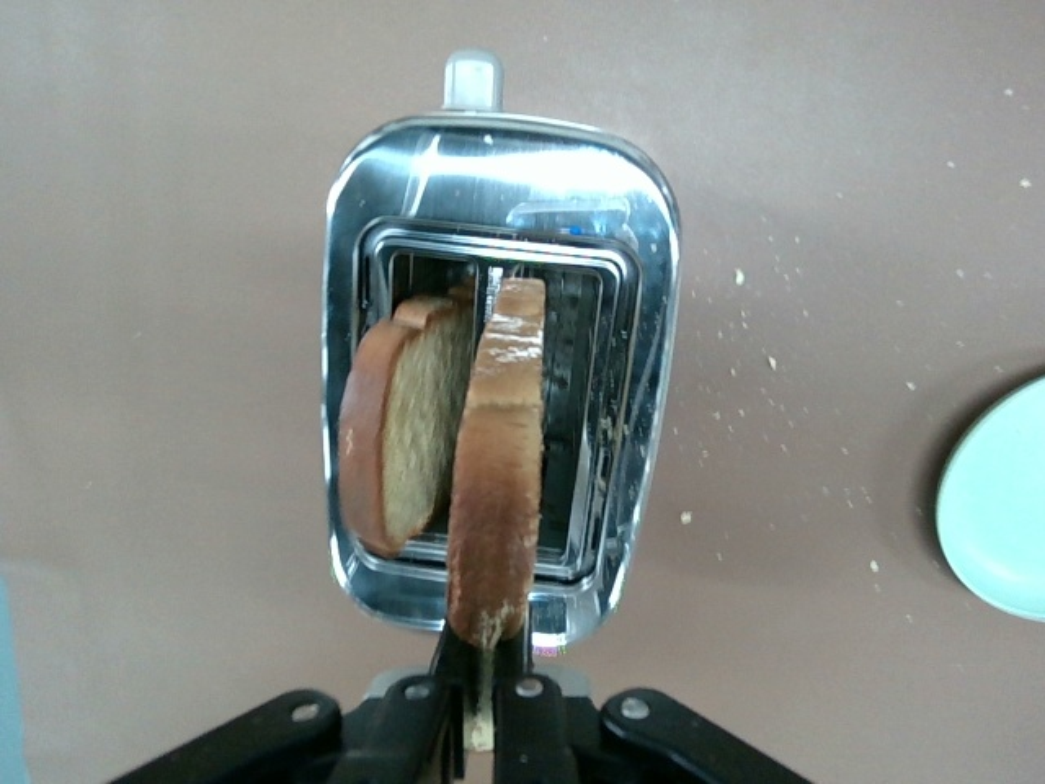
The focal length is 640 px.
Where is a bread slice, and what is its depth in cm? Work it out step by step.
Pixel: (409, 379)
Edge pixels: (377, 555), (421, 295)
Span in the image = sqrt((421 - 377)^2 + (555 - 295)^2) = 264 px
Real span: about 11.2 cm
Distance from the camera = focal length * real span / span in the image = 640 * 11.2 / 264 = 27.2 cm
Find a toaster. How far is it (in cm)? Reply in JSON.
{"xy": [466, 195], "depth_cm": 24.9}
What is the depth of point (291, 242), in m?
0.446
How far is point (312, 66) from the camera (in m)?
0.408
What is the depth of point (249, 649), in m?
0.565
